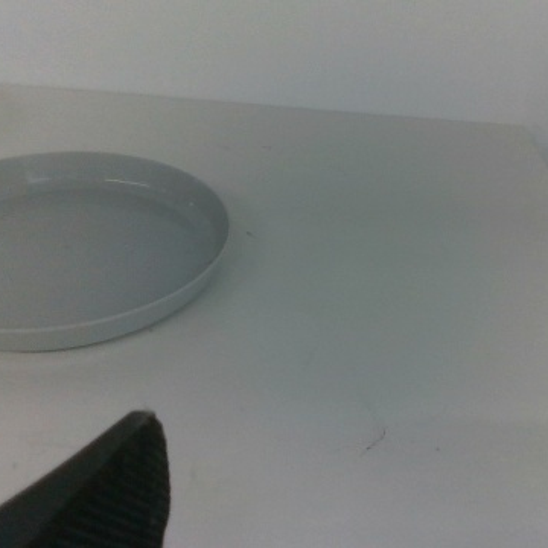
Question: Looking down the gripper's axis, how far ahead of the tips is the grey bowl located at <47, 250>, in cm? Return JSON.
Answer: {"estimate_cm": 27.7}

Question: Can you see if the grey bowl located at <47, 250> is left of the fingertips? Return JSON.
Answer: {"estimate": true}

